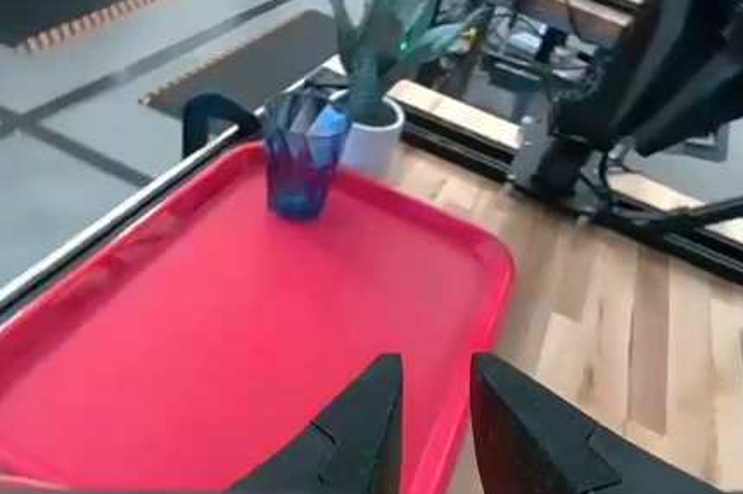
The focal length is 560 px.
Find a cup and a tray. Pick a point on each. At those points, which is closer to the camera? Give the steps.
Cup: pixel (308, 123), depth ~ 60.4 cm
Tray: pixel (170, 363), depth ~ 45.9 cm
Comparison: 45.9 < 60.4
Closer to the camera: tray
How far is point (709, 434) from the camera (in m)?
0.544
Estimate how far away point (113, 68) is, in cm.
238.1
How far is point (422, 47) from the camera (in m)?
0.610
